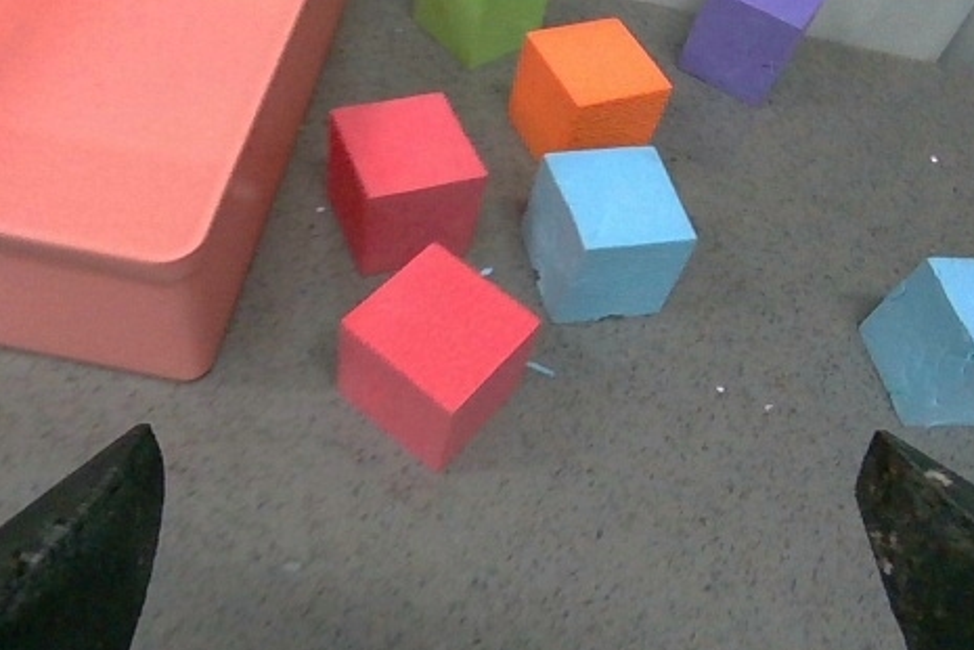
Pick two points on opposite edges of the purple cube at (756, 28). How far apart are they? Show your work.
Actual size ≈ 6.1 cm
Edges: (705, 3), (794, 48)
Apparent size = √((794 − 705)² + (48 − 3)²) = 100 px
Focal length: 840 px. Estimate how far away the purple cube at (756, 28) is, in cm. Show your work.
Depth = focal length × actual size ÷ apparent size = 840 × 6.1 ÷ 100 = 51.2 cm
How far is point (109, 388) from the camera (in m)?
0.36
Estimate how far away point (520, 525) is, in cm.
35.1
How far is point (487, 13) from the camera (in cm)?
50.2
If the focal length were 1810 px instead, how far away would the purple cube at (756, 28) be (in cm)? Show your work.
Depth = focal length × actual size ÷ apparent size = 1810 × 6.1 ÷ 100 = 110.4 cm
